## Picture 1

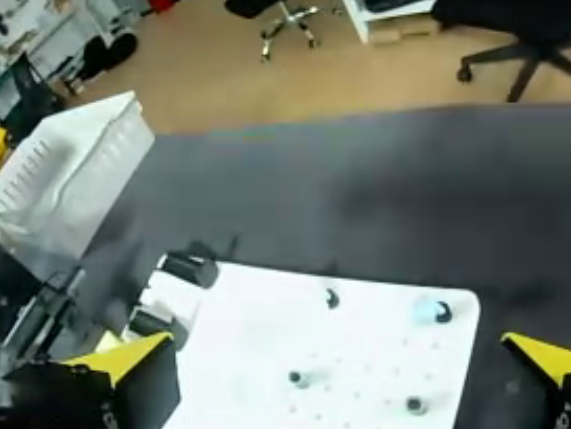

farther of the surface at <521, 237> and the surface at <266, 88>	surface at <266, 88>
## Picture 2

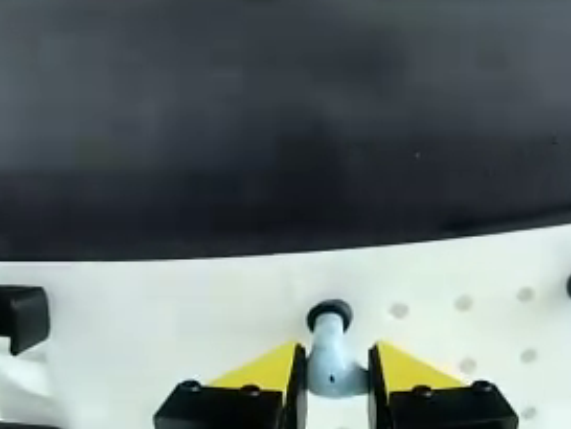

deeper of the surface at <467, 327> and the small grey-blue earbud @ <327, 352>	surface at <467, 327>
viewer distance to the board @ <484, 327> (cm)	12.2
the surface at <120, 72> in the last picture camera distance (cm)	16.9
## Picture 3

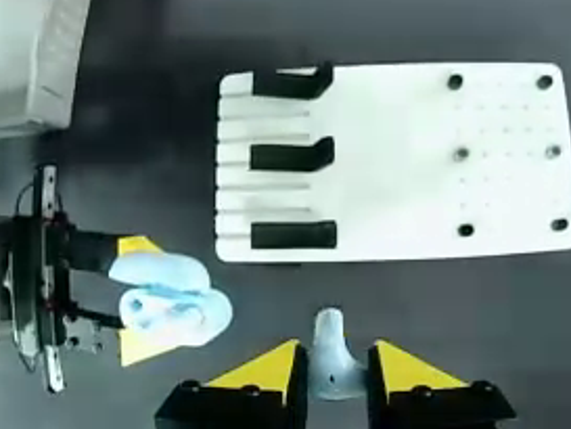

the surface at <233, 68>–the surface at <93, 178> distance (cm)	17.3
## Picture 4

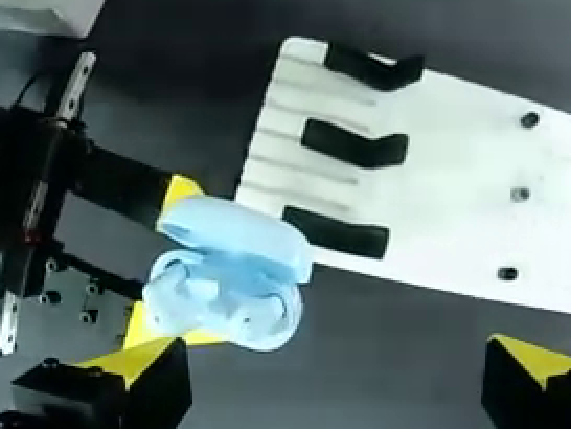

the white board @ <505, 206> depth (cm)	29.5
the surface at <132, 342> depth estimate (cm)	14.5
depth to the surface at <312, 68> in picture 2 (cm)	14.8
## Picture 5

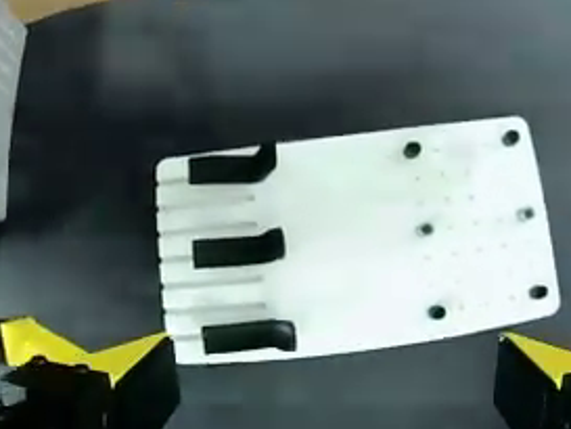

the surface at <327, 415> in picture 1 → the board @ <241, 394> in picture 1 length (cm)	6.8
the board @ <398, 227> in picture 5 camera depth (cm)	31.2
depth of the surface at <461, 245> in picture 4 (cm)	29.4
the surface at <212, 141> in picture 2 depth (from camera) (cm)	15.5
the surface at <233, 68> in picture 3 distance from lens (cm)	38.2
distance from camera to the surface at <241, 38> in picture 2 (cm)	15.6
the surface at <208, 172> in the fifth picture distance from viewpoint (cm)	31.6
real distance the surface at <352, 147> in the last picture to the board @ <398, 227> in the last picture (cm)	6.9
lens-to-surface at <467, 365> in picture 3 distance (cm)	32.0
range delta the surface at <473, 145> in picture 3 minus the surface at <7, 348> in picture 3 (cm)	-9.4
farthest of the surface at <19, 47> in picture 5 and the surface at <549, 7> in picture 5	surface at <19, 47> in picture 5
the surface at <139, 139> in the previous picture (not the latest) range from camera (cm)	32.5
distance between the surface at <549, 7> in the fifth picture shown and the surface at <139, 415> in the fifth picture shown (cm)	43.7
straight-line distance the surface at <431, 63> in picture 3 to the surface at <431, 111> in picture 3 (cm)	4.3
